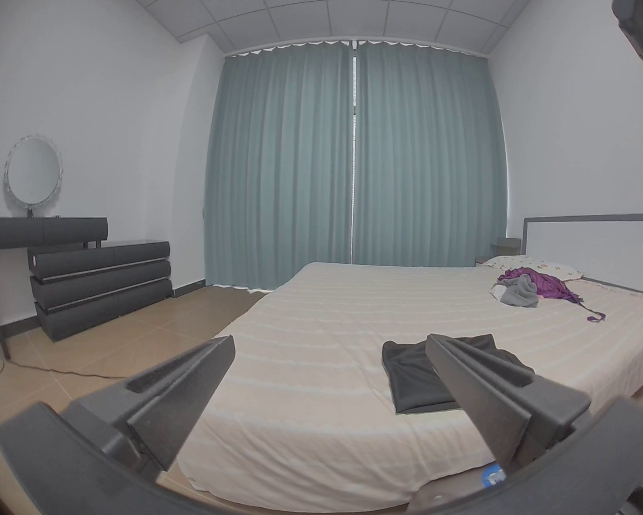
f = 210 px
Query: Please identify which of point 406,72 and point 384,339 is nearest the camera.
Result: Point 384,339
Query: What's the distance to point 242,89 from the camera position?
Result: Approximately 6.3 ft
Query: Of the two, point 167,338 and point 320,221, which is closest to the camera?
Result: Point 167,338
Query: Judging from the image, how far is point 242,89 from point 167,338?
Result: Approximately 8.5 ft
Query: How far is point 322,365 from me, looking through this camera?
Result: Approximately 1.4 ft
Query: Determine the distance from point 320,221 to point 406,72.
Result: Approximately 6.2 ft
